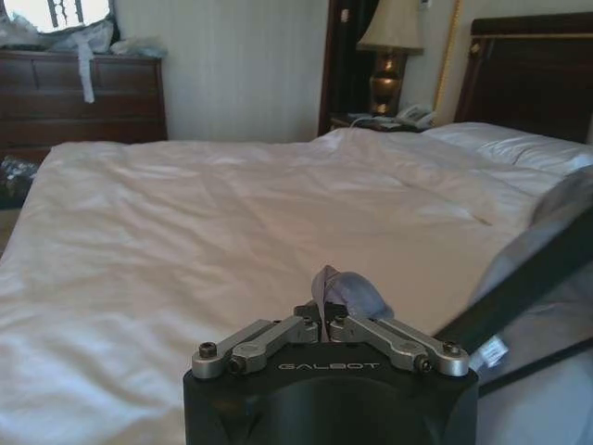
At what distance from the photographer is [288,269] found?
66.4 cm

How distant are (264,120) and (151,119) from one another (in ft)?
3.926

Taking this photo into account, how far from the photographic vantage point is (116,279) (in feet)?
1.952

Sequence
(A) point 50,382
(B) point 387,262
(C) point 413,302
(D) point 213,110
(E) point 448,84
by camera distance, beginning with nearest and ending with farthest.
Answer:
(A) point 50,382
(C) point 413,302
(B) point 387,262
(E) point 448,84
(D) point 213,110

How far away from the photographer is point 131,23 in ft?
9.153

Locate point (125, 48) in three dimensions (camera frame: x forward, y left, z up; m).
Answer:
(2.504, 1.194, 1.230)

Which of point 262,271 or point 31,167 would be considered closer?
point 262,271

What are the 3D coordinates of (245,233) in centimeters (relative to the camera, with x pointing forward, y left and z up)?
(77.6, 11.3, -1.4)

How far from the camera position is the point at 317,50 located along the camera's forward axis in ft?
11.539

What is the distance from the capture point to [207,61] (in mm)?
3138

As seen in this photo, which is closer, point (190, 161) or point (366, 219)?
point (366, 219)

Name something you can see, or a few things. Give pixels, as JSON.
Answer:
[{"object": "clothes hanger", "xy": [529, 286]}]

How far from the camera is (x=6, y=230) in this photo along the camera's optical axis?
2.016m

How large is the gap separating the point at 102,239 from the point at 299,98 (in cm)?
322.9

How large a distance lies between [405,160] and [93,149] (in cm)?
109.4

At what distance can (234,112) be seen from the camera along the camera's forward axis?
3.422 m

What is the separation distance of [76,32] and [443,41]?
2.337m

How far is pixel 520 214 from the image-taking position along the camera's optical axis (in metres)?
0.901
